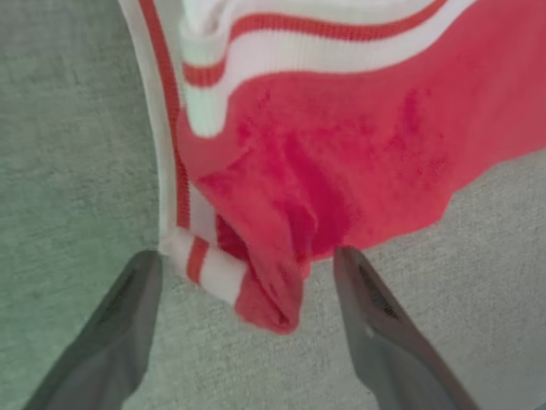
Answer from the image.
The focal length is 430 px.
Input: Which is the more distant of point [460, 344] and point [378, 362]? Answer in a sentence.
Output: I'd go with point [460, 344].
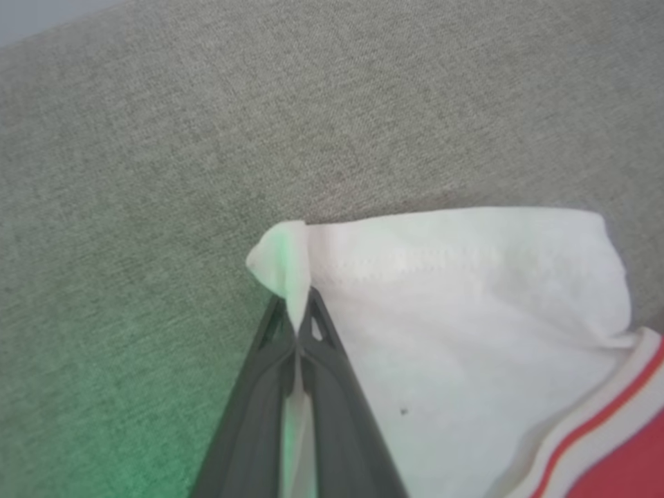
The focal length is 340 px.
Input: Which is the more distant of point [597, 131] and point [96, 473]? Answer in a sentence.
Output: I'd go with point [597, 131].
